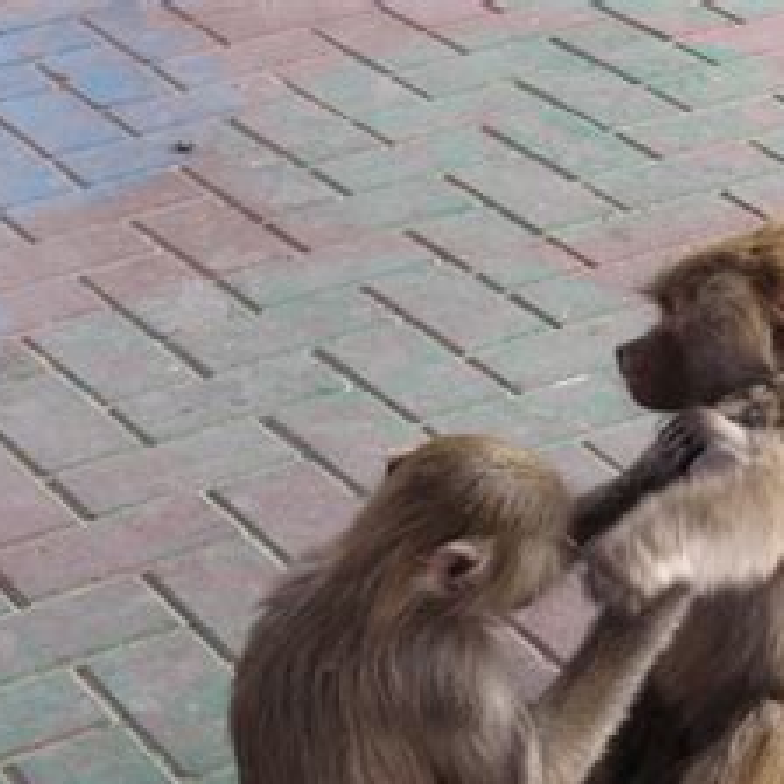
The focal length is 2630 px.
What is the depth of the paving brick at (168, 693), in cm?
514.1
